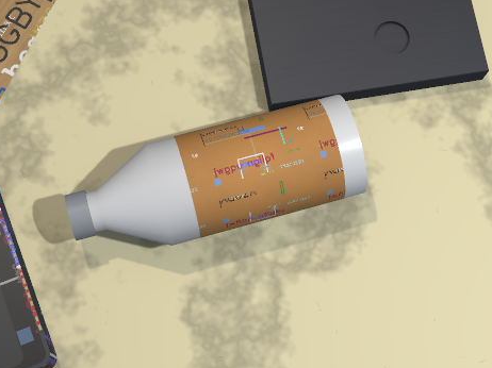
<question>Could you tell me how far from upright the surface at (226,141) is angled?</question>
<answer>Around 64°</answer>
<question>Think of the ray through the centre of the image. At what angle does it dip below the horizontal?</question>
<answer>Around 77°</answer>
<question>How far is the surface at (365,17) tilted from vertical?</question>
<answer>Around 90°</answer>
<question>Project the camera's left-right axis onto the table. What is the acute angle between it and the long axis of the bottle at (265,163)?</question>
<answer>Around 16°</answer>
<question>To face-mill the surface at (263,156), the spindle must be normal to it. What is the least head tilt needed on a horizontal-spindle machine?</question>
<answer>Around 87°</answer>
